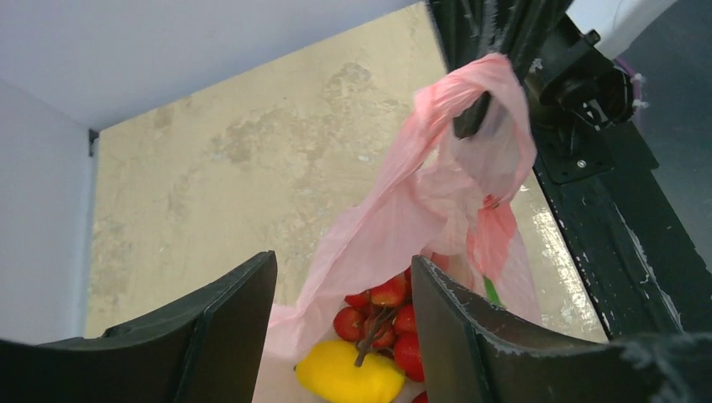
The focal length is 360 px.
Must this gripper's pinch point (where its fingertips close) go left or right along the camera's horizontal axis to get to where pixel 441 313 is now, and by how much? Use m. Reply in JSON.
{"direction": "right", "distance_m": 0.028}

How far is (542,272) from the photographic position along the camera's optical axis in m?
0.415

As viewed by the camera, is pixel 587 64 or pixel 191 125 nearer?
pixel 587 64

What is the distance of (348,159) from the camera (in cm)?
53.2

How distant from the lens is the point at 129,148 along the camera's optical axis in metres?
0.665

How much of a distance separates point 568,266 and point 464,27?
365 millimetres

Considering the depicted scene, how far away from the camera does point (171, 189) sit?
1.984 ft

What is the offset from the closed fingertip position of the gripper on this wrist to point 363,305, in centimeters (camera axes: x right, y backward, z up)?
(0.9, -25.2, -8.7)

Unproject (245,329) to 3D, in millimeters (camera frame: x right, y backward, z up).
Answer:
(-34, -105, -37)

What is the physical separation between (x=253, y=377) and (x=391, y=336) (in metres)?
0.277

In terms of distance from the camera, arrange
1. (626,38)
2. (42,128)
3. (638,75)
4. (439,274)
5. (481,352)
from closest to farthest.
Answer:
(481,352)
(439,274)
(626,38)
(638,75)
(42,128)

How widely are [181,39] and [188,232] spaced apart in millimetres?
317

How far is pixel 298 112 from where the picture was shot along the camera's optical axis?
58.5 cm

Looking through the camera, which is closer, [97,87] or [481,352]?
[481,352]

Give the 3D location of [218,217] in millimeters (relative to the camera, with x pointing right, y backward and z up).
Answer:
(-223, -561, -19)

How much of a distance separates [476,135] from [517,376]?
0.111 meters

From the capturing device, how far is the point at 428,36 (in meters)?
0.565

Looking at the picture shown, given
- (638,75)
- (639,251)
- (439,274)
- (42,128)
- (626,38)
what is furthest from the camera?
(42,128)

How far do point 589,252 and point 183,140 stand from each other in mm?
640

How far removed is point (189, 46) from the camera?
1.973 feet

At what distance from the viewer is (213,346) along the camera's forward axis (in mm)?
82

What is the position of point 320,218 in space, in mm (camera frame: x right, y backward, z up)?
(-59, -514, -20)

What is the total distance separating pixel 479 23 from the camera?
0.126 metres

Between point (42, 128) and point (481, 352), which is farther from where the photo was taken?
point (42, 128)

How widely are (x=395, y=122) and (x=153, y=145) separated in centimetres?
44.5

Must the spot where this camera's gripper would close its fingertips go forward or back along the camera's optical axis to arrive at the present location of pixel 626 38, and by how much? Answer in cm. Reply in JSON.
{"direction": "forward", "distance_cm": 17.2}

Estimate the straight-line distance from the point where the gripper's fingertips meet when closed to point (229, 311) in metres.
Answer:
0.061
